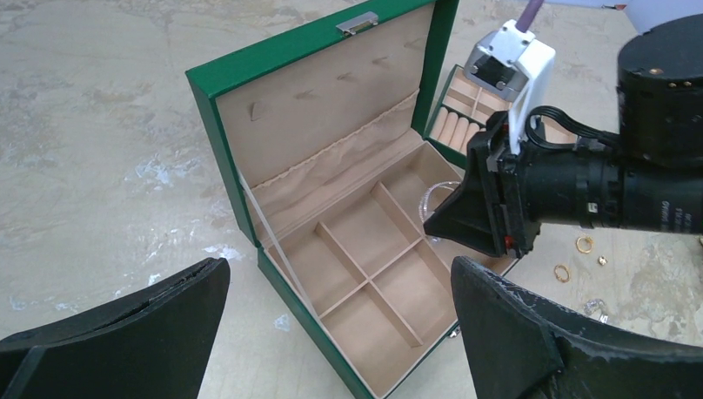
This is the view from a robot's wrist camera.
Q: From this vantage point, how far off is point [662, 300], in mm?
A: 484
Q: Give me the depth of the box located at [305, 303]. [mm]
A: 323
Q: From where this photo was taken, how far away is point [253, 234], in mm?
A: 328
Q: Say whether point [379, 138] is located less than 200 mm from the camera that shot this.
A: No.
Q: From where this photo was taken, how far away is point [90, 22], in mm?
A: 474
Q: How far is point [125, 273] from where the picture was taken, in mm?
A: 362
